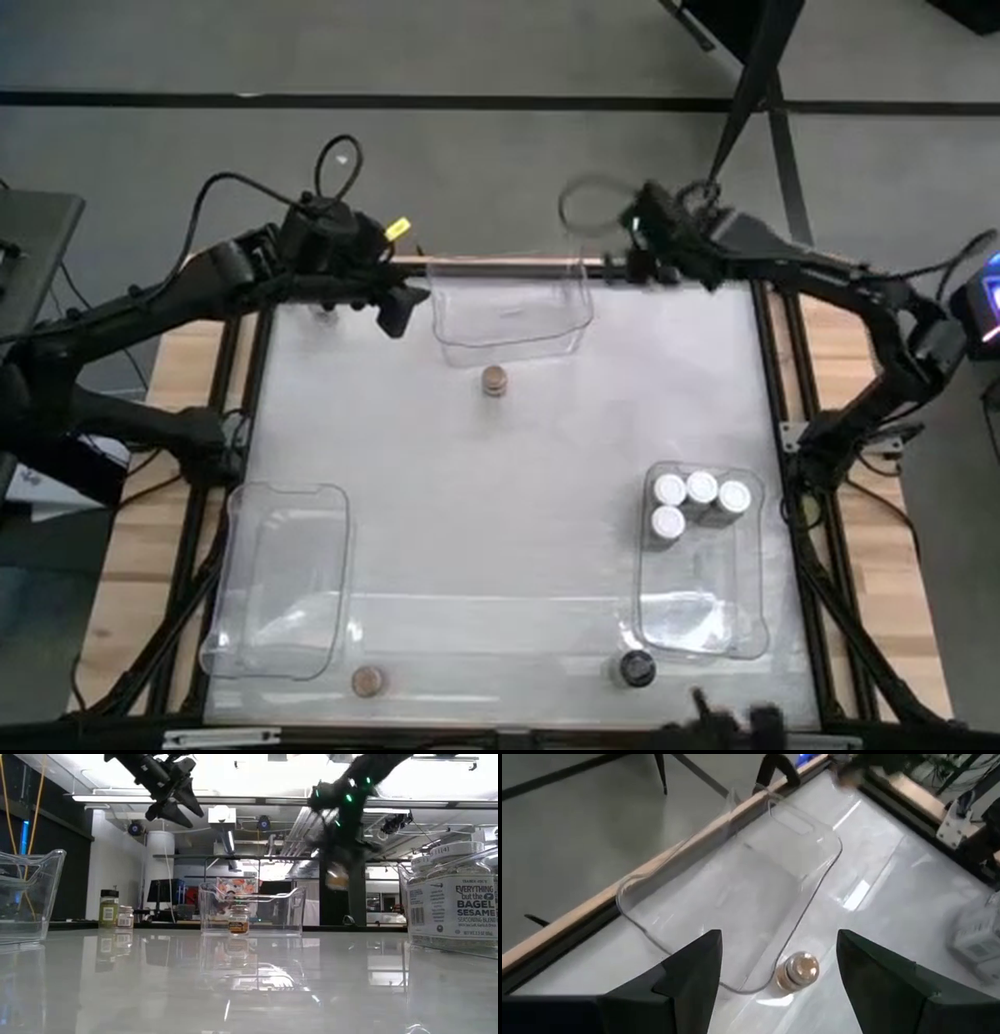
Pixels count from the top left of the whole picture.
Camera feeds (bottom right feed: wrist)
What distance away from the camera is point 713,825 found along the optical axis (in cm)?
45.0

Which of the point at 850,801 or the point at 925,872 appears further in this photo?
the point at 850,801

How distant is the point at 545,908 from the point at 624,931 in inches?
44.49

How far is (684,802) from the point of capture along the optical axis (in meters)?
1.68

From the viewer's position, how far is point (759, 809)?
0.50 m

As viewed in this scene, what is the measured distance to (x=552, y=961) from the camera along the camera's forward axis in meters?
0.31

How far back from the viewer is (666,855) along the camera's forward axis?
0.41m

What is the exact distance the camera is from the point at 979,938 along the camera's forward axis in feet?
1.30

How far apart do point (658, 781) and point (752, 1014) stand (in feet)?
5.75

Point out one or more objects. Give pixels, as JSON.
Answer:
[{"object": "clear bin", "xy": [739, 886]}]

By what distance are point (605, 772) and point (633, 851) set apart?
0.64 m

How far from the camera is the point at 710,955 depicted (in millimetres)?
86

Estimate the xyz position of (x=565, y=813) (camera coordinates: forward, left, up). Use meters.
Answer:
(1.466, 0.997, 0.437)

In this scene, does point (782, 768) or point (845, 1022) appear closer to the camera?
point (845, 1022)

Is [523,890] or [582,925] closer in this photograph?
[582,925]

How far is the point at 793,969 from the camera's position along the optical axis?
314 mm

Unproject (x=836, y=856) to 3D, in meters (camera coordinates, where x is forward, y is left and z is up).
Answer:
(0.500, -0.159, 0.071)

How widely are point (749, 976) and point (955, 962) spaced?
35.5 centimetres
